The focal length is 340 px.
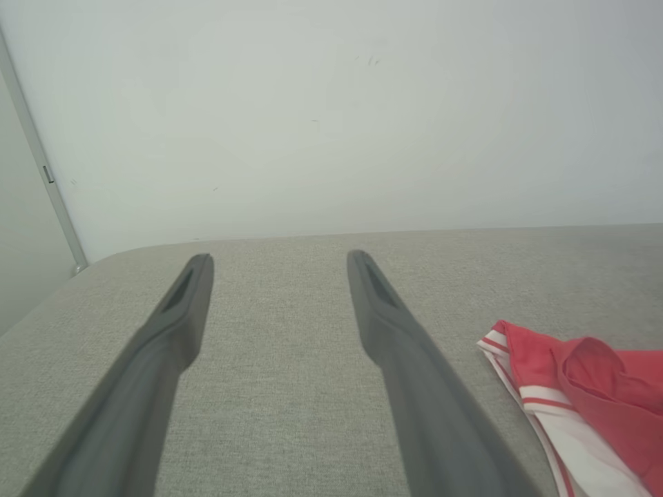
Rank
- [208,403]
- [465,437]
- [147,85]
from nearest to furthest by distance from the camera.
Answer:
[465,437] → [208,403] → [147,85]

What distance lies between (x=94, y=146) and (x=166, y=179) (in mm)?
158

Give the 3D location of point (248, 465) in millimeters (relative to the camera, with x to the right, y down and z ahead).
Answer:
(-54, 142, 219)

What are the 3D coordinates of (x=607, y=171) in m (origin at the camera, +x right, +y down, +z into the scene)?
(0.535, -0.150, 0.688)

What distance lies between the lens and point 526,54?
0.592 meters

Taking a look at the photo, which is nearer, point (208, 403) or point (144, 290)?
point (208, 403)

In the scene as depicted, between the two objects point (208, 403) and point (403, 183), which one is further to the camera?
point (403, 183)

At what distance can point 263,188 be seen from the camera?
0.690 m

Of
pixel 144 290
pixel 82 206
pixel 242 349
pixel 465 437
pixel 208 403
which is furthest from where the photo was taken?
pixel 82 206

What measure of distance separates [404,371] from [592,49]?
0.769m

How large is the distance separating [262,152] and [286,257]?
11.34 inches

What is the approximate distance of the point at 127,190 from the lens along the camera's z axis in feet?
2.251

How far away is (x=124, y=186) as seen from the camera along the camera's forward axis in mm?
682

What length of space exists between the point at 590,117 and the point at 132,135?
87.0 cm

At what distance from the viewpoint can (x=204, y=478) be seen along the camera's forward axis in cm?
21.1

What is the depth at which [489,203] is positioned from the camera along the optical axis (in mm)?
712

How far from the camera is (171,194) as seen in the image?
693 millimetres

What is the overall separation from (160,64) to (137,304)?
458mm

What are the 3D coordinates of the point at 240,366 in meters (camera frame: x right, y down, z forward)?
(-0.078, 0.101, 0.286)

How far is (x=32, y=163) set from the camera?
0.611 meters

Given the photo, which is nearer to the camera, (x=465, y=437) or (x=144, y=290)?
(x=465, y=437)

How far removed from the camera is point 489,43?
0.583 meters

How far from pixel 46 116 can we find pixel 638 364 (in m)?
0.942
